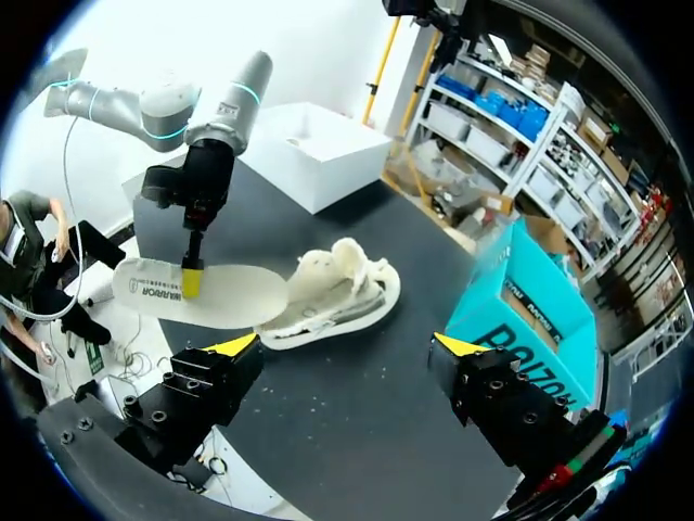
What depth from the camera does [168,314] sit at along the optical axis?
20.1 centimetres

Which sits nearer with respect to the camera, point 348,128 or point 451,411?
point 451,411

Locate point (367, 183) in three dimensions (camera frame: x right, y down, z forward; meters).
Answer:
(0.054, -0.218, 0.650)

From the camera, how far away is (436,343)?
11.0 centimetres

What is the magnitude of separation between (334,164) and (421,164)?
7.322ft

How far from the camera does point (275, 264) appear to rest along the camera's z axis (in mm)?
419

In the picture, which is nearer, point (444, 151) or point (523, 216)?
point (523, 216)

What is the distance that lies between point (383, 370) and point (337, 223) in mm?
335

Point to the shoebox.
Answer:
(522, 315)

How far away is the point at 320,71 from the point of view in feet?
4.328

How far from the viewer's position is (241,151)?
0.870ft

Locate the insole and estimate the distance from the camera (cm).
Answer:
[207,295], 23.9 cm

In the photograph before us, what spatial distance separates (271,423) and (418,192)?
2.166 m

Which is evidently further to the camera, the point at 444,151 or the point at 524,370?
the point at 444,151

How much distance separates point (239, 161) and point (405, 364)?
0.692m

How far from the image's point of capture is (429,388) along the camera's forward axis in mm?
333

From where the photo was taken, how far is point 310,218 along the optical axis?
1.694 feet

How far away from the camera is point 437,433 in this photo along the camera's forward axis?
11.02 inches

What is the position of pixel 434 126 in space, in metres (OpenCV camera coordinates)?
(0.863, -1.324, 1.920)
